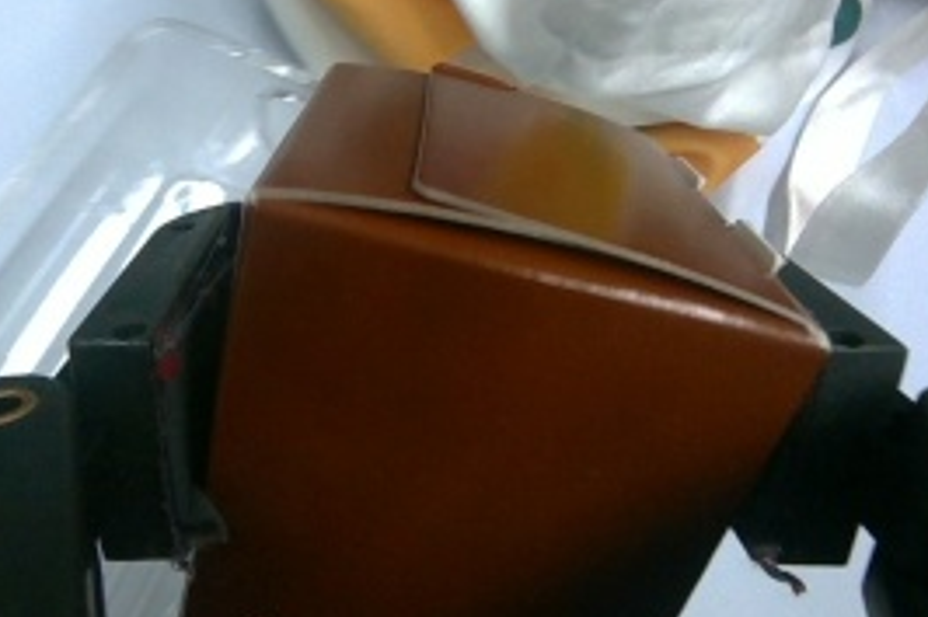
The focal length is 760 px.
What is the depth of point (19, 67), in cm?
29.1
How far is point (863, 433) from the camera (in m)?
0.074
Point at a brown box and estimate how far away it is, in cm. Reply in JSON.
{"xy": [525, 350], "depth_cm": 7.1}
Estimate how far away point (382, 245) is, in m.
0.069
